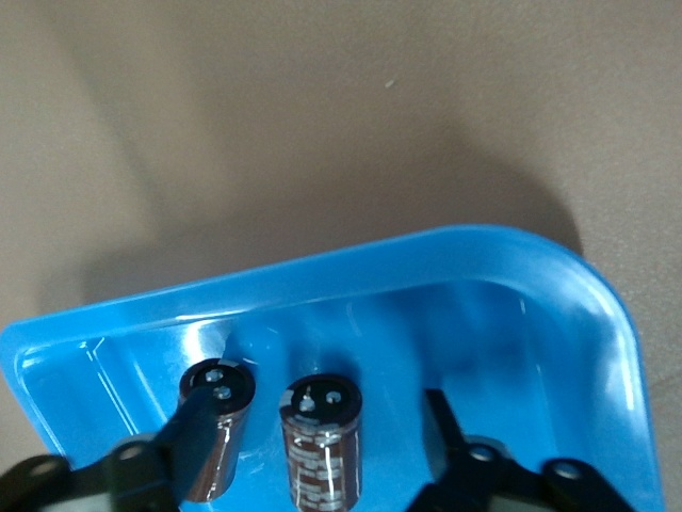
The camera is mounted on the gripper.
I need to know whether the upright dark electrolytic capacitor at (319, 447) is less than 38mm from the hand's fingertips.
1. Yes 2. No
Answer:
1.
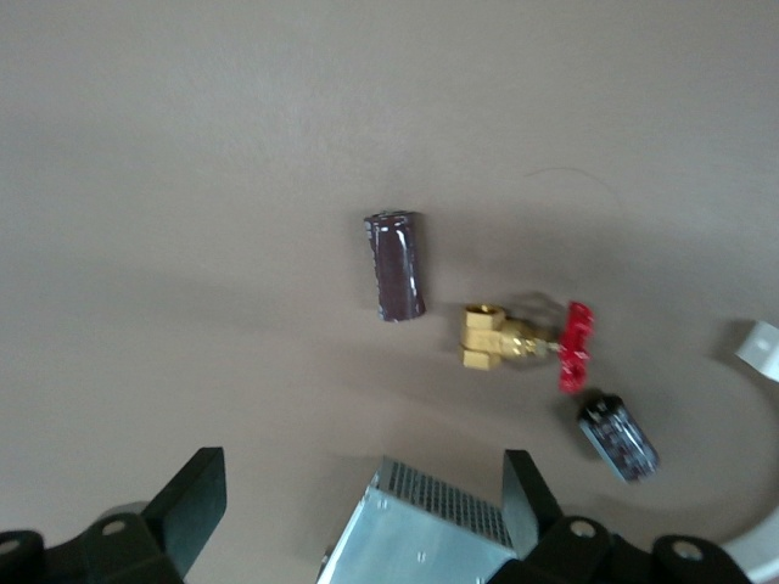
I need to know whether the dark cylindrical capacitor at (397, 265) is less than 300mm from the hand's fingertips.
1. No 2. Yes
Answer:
2.
